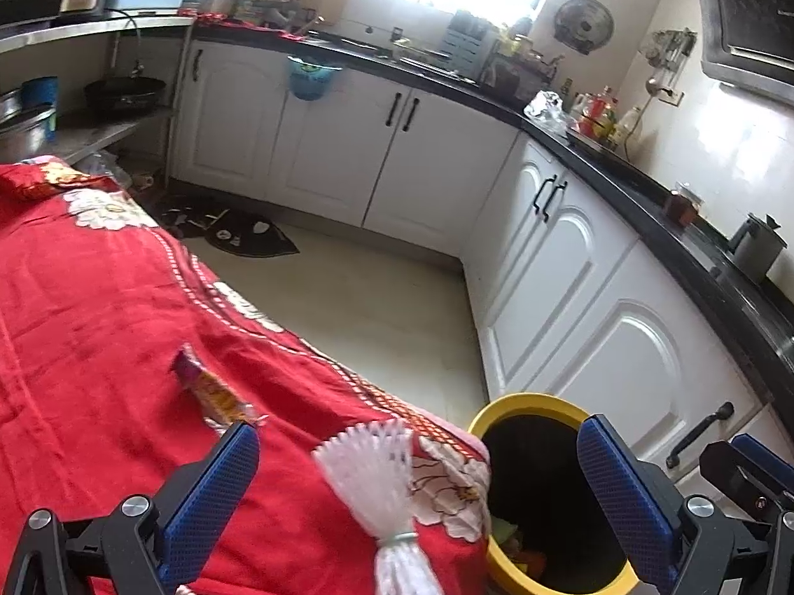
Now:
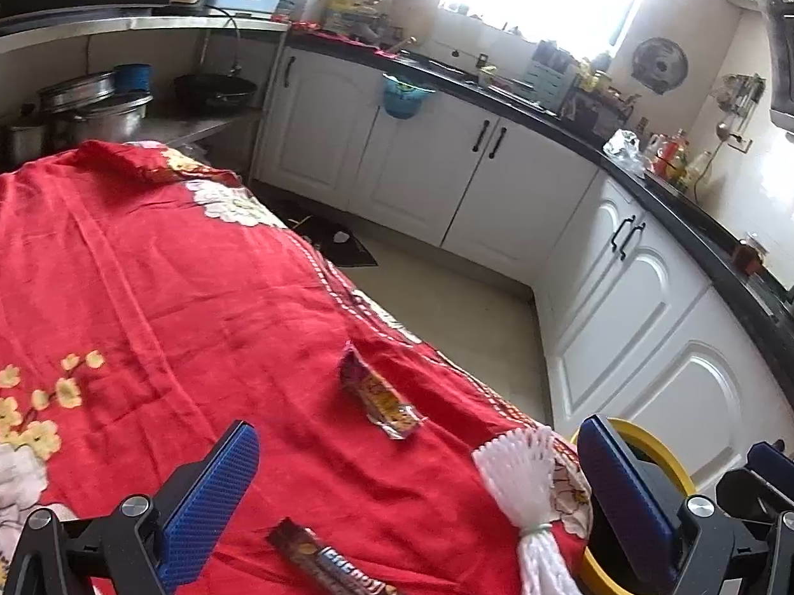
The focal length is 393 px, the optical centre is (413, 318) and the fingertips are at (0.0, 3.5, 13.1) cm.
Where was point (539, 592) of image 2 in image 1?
out of view
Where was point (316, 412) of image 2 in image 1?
[152, 418]
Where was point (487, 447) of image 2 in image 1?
[325, 447]
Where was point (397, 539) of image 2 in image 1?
[231, 552]
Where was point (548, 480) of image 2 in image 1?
[405, 483]
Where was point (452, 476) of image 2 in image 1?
[297, 480]
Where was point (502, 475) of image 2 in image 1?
[347, 479]
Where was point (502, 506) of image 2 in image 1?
[355, 514]
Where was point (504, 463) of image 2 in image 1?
[347, 466]
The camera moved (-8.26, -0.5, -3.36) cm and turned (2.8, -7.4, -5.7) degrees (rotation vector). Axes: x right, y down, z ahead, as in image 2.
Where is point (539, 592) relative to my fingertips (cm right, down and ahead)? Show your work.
Same point in image 1: out of view, so can't triangulate
Depth by eye ≈ 18.5 cm
Right of the camera ≈ 7.6 cm
Down from the camera ≈ 16.5 cm
Offset = (right, down, depth) - fingertips = (7.6, 16.5, 18.5) - (0.0, 3.5, 13.1) = (7.6, 13.0, 5.4) cm
Between the fingers? no
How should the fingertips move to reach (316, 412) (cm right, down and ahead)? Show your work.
Same point in image 1: (152, 418)
Lens distortion: too large to triangulate
Depth by eye ≈ 26.2 cm
Right of the camera ≈ -6.7 cm
Down from the camera ≈ 6.6 cm
Offset = (right, down, depth) - fingertips = (-6.7, 6.6, 26.2) - (0.0, 3.5, 13.1) = (-6.7, 3.1, 13.1) cm
Between the fingers? no
